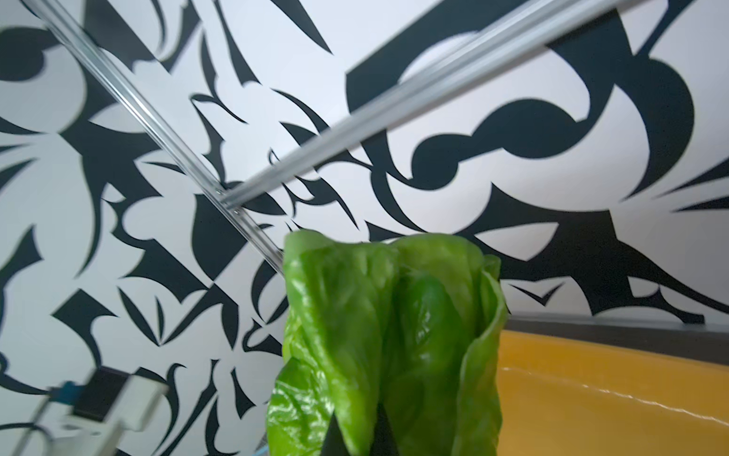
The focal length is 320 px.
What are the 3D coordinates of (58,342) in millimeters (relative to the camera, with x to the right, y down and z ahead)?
(-537, 188, 552)

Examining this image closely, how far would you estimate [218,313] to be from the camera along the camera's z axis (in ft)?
2.435

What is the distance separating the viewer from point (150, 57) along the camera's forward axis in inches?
22.71

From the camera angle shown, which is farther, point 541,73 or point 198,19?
point 198,19

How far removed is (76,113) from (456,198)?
718 mm

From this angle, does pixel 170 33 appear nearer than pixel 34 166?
Yes

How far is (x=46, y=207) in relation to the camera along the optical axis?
56.6cm

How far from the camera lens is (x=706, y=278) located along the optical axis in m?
0.361

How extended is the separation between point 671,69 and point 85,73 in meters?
0.899

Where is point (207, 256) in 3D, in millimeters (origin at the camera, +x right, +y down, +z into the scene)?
(-367, 64, 741)

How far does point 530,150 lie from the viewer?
371 millimetres

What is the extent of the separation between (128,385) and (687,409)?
20.57 inches

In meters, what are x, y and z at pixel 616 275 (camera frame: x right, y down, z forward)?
(0.333, 0.059, 0.413)

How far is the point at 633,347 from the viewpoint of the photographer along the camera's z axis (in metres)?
0.409

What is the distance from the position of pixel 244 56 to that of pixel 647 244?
0.583 meters

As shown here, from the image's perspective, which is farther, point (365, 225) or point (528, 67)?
point (365, 225)

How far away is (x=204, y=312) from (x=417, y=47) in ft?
2.193

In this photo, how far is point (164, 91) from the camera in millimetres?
625

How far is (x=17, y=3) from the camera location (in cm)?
58.2

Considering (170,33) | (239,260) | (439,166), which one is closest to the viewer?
(439,166)

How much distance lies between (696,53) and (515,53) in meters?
0.136

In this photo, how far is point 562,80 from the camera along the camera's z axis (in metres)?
0.312

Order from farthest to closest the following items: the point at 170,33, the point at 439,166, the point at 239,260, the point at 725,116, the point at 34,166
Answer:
the point at 239,260
the point at 34,166
the point at 170,33
the point at 439,166
the point at 725,116
